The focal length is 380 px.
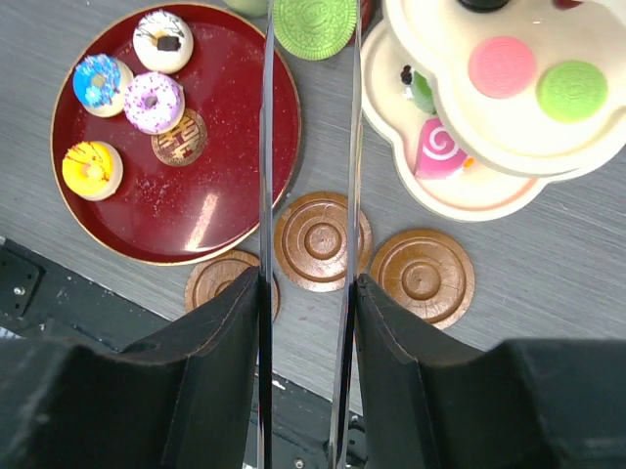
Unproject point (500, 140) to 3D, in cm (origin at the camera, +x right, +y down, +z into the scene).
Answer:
(13.2, -6.7, 27.0)

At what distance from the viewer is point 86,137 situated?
468 mm

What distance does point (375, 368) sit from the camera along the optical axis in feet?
0.255

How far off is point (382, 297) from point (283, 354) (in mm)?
340

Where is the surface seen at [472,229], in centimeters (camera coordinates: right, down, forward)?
(16.8, -0.5, 40.5)

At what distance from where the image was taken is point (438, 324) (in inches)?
15.59

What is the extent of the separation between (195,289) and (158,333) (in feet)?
1.211

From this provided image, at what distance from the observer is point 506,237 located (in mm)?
401

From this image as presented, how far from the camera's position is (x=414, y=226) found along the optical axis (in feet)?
1.360

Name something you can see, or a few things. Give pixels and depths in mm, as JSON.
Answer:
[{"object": "green macaron", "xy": [314, 27], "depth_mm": 204}]

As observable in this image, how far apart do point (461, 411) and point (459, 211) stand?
379 millimetres

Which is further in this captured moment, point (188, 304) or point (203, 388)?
point (188, 304)

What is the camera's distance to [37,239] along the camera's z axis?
0.476 meters

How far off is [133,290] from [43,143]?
0.735 feet

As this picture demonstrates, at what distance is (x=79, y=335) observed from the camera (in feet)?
1.507

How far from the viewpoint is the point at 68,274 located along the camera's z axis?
0.467 metres

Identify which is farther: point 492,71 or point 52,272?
point 52,272

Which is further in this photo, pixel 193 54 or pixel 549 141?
pixel 193 54
